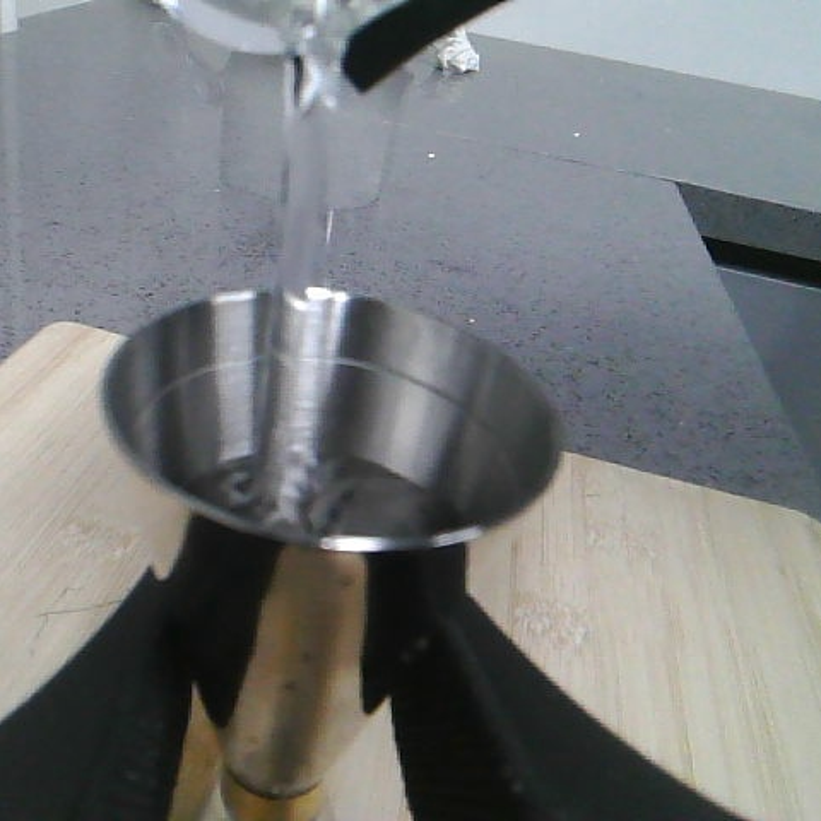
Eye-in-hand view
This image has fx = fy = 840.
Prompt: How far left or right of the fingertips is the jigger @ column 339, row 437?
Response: right by 0.6 centimeters

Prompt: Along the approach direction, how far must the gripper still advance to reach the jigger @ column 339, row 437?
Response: about 0.6 centimeters

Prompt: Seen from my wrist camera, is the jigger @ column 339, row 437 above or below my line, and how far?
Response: up by 2.4 centimeters

